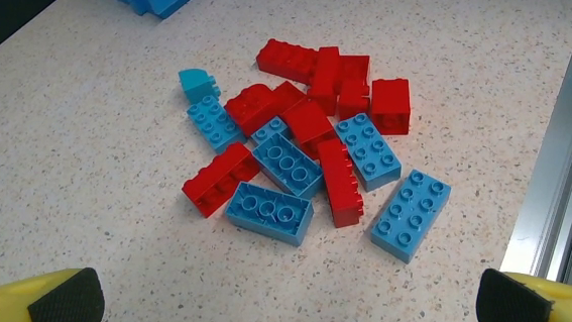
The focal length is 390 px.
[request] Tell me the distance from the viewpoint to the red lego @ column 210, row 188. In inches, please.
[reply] 12.7in
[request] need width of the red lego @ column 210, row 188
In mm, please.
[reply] 33mm
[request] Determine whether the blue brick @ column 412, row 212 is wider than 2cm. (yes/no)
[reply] yes
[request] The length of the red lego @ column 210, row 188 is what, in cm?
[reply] 6.2cm
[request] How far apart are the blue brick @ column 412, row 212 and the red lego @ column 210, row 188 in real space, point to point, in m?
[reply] 0.159m
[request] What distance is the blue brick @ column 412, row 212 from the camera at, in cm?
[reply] 28.7cm
